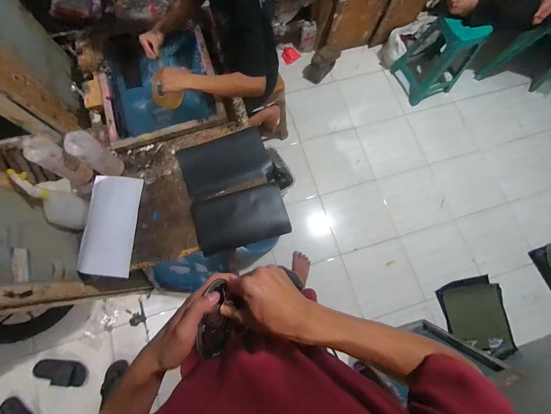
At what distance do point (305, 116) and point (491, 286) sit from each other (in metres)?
1.648

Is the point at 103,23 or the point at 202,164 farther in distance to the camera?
the point at 103,23

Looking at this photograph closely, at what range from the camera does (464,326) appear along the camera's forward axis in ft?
5.143

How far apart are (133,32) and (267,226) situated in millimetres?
1047

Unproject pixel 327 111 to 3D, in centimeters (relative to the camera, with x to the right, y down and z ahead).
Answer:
(37.7, -68.8, 185.4)

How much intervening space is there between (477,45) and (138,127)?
1.983 m

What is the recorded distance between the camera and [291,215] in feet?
5.329

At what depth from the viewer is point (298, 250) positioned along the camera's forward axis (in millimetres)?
1599

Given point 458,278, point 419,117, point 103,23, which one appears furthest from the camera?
point 419,117

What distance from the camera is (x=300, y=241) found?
1619 mm

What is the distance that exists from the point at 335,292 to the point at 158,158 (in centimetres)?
123.9

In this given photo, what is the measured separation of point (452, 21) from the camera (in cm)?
151.7

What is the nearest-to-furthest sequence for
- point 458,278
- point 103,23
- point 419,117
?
point 103,23 → point 458,278 → point 419,117

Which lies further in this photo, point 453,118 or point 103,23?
point 453,118

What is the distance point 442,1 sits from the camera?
6.467 ft

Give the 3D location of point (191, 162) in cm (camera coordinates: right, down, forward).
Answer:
(-33.2, -17.5, 100.9)

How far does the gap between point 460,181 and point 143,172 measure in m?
1.851

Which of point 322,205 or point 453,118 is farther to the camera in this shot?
point 453,118

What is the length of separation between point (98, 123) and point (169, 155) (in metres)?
0.326

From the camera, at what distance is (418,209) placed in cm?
179.4

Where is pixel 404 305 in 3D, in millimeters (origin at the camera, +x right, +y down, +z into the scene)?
(797, 606, 1578)

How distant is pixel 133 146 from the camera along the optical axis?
101.3 cm

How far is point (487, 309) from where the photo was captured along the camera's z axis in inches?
61.94
